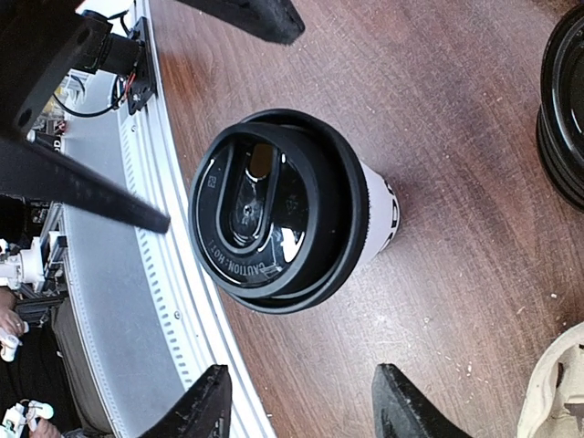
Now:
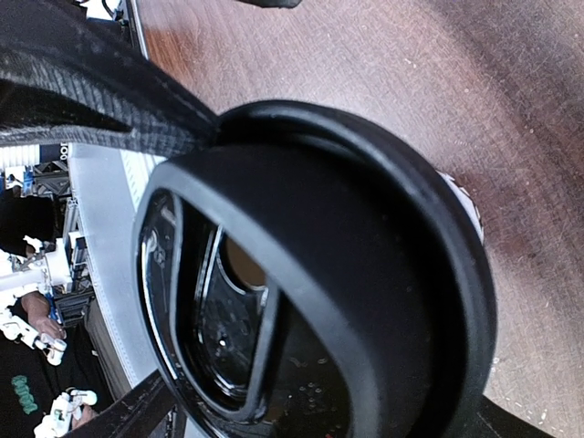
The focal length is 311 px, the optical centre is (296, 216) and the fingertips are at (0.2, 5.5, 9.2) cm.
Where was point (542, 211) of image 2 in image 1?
[453, 209]
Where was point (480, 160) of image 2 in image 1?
[411, 175]
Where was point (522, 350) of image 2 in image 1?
[445, 311]
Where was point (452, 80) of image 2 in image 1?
[397, 122]
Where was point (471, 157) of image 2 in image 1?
[405, 173]
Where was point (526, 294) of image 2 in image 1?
[444, 267]
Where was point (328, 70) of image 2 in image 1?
[314, 110]
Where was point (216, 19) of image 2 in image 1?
[230, 58]
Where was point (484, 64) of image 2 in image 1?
[420, 112]
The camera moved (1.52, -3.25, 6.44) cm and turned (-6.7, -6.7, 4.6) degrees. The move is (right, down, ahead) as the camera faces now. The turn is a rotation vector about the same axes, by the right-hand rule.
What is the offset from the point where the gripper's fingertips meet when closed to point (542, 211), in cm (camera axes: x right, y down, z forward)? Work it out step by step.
Same point in image 1: (453, 209)
Lens distortion: large, but it has little effect on this depth
With the camera's turn undone = (453, 209) rotated by (6.7, 6.7, -4.6) degrees = (501, 155)
Disparity in y = 155 − 211 = -56 px
Pixels from centre = 155 − 216 = -61 px
Depth = (focal length × move down − pixels from centre × move ahead) / disparity = (311 × (-3.25) − (-61) × 6.44) / (-56) = (-1010.75 − (-392.84)) / (-56) = -617.91 / (-56) = 11.0 cm
Right of the camera ≈ 11.2 cm
Down from the camera ≈ -0.2 cm
From the fingertips = (right, down, depth) − fingertips = (11.2, -0.2, 11.0) − (0.2, 5.5, 9.2) = (11.0, -5.7, 1.8) cm
Between the fingers? no
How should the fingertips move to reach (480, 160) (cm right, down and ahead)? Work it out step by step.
Same point in image 1: (411, 175)
Lens distortion: too large to triangulate
Depth ≈ 12.1 cm
Right of the camera ≈ 8.3 cm
Down from the camera ≈ -2.5 cm
From the fingertips = (right, down, depth) − fingertips = (8.3, -2.5, 12.1) − (0.2, 5.5, 9.2) = (8.1, -8.0, 2.9) cm
Between the fingers? no
